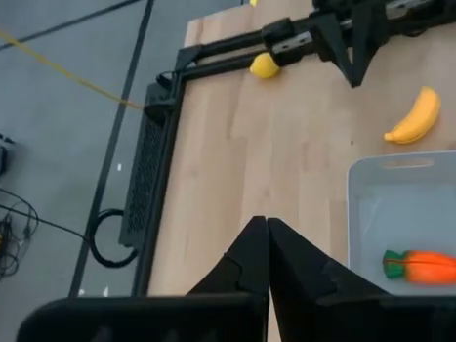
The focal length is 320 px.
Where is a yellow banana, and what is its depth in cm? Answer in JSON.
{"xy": [415, 125], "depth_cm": 43.4}
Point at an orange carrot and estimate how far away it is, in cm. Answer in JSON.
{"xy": [428, 268], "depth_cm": 35.9}
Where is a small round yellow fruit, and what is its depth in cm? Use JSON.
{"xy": [263, 67], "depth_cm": 58.7}
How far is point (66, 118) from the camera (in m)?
2.516
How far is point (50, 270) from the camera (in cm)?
195.0
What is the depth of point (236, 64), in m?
0.643
